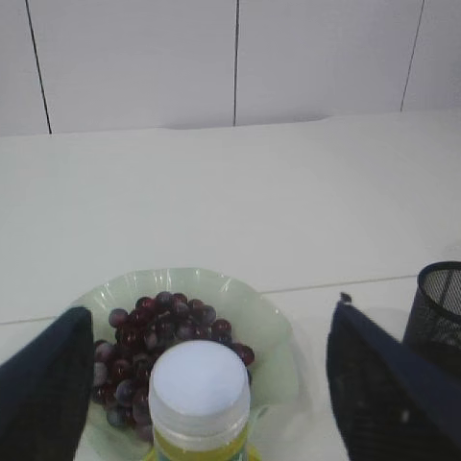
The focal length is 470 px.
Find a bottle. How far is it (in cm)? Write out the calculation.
Location: (199, 388)
Edge pixels: (149, 401), (250, 400)
Size in the image = √((250 - 149)² + (401 - 400)²) = 101 px
Real size ≈ 4.0 cm
Distance from the camera = focal length · real size / size in the image = 470 · 4.0 / 101 = 18.6 cm
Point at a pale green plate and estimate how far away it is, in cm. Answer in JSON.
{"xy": [261, 327], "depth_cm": 44.1}
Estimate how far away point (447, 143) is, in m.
0.921
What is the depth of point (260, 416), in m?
0.396
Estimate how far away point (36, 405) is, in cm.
8.4
